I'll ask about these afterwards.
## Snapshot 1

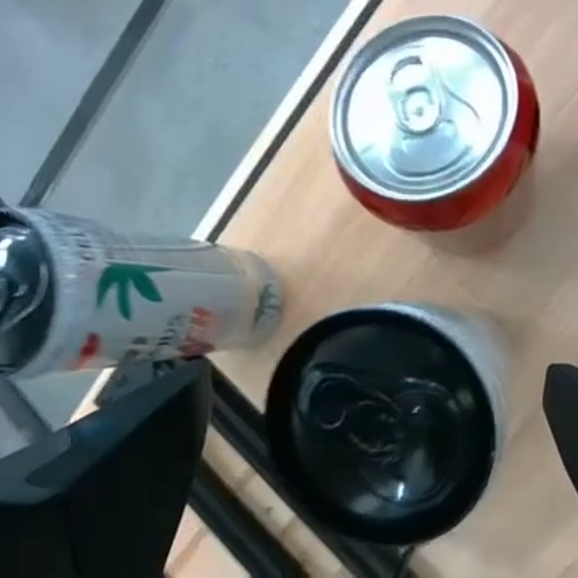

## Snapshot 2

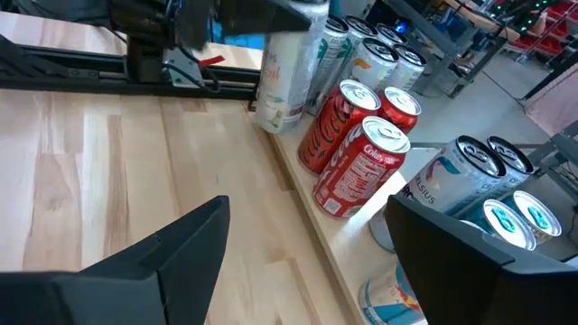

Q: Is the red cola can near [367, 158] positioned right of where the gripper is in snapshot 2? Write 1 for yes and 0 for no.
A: 1
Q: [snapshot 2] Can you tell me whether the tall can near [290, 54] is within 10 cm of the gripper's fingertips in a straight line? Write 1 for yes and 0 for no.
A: 0
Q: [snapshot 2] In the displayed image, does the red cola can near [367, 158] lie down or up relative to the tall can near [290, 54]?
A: Down
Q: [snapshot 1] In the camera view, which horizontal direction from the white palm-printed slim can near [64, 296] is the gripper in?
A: Right
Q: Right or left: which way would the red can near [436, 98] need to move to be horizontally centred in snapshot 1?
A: Left
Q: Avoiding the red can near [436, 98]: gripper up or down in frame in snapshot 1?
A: Down
